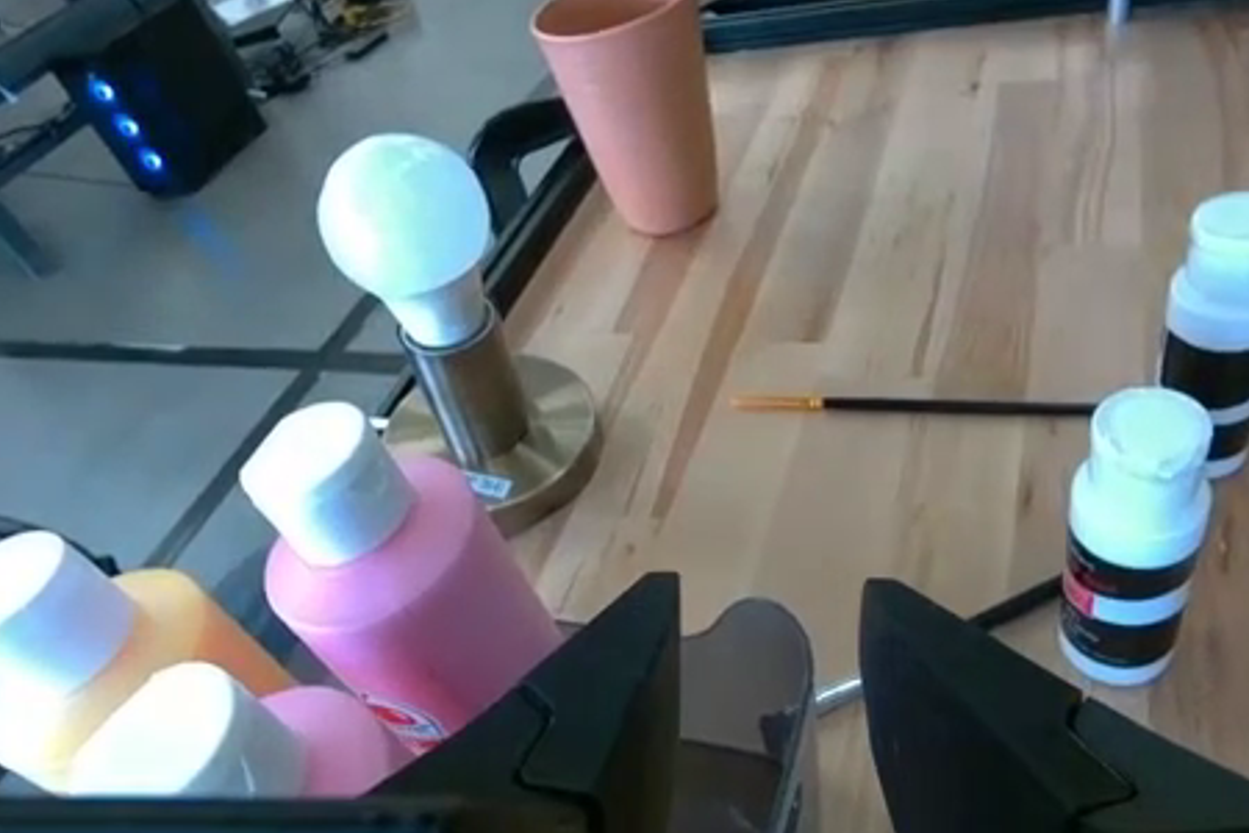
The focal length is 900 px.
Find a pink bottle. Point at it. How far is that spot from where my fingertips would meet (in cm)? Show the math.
Where the fingertips would meet: pixel (777, 633), depth ≈ 11.0 cm
Pink bottle: pixel (395, 584), depth ≈ 18.3 cm
Ahead = object depth − fingertip depth = 18.3 − 11.0 = 7.3 cm
Right of the fingertips ≈ -7.1 cm
Down from the fingertips ≈ 0.3 cm
Total distance = √(ahead² + right² + down²) = √(7.3² + (-7.1)² + 0.3²) = 10.2 cm
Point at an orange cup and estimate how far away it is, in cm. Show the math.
Location: (653, 137)
Edges: (578, 131), (707, 72)
Span in pixels = √((707 − 578)² + (131 − 72)²) = 142 px
Real span ≈ 7.3 cm
Distance from the camera = focal length × real span ÷ span in pixels = 900 × 7.3 ÷ 142 = 46.3 cm
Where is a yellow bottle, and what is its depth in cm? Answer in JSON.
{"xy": [68, 634], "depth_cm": 17.3}
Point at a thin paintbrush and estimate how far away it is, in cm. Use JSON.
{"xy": [870, 404], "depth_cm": 38.2}
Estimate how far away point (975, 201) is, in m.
0.468
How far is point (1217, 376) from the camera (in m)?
0.282
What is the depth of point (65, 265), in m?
2.897
